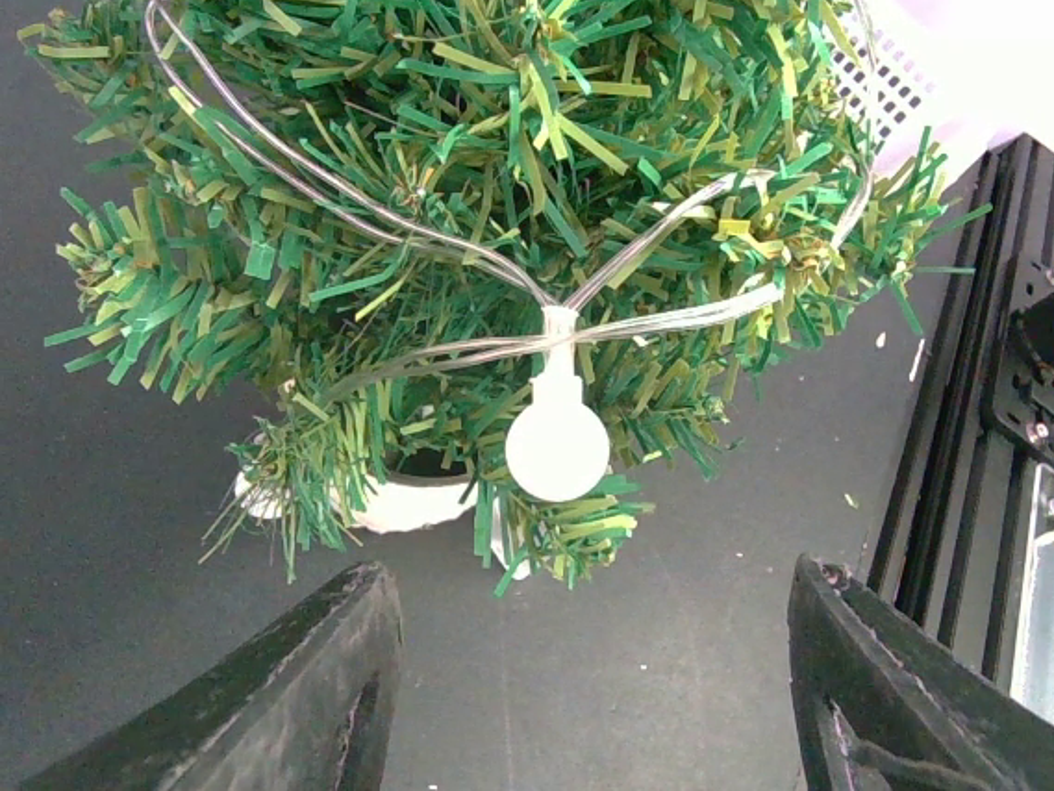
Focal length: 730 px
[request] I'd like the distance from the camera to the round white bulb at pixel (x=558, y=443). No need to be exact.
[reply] 11 centimeters.
